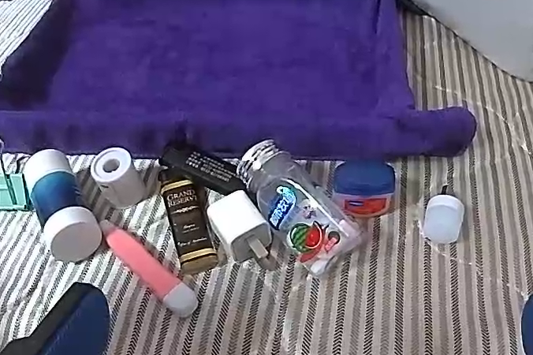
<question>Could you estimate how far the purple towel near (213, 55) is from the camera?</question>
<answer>That's 401 mm.</answer>
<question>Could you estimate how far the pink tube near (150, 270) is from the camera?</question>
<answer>That's 260 mm.</answer>
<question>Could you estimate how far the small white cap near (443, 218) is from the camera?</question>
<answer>That's 276 mm.</answer>
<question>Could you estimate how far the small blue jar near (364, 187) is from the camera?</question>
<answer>That's 275 mm.</answer>
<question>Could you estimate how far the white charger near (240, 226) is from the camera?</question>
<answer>That's 264 mm.</answer>
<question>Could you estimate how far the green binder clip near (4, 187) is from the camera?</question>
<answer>That's 298 mm.</answer>
